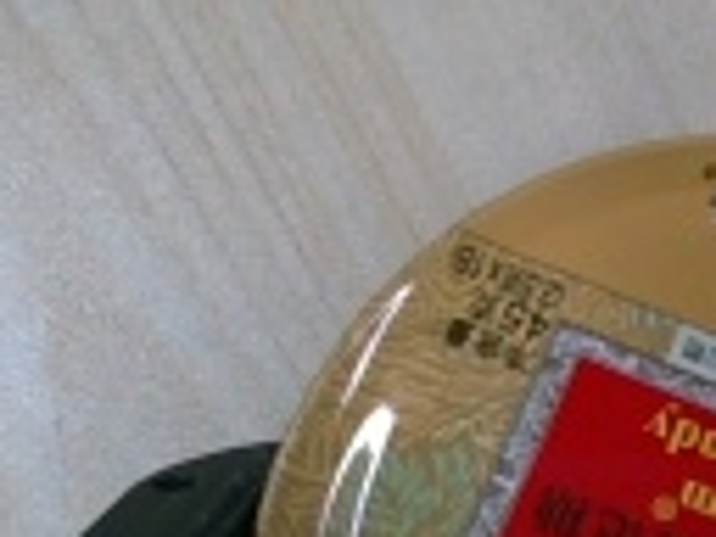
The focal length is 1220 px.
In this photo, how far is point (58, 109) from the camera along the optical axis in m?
0.124

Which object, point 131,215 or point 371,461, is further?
point 131,215

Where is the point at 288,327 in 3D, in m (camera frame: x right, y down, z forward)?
(-0.006, 0.005, 0.113)

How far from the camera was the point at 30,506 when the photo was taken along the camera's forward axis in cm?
11.3

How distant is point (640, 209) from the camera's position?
87 mm

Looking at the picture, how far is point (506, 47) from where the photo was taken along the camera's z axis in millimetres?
117

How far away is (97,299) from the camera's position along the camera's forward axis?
0.386ft

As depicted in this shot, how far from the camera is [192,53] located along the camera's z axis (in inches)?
4.83

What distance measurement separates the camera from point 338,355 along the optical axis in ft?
0.294

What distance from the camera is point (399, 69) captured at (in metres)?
0.118

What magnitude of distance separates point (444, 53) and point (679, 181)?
0.121 ft

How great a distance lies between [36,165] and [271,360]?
0.096ft

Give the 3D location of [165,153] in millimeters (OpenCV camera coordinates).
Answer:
(-17, -10, 120)

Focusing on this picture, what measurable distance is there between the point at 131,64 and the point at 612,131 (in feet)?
0.149

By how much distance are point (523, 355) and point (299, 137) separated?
41 millimetres

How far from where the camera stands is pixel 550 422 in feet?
0.276

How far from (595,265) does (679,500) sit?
18 millimetres

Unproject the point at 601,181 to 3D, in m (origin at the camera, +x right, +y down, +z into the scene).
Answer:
(0.018, -0.006, 0.088)

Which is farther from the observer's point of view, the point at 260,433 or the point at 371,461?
the point at 260,433
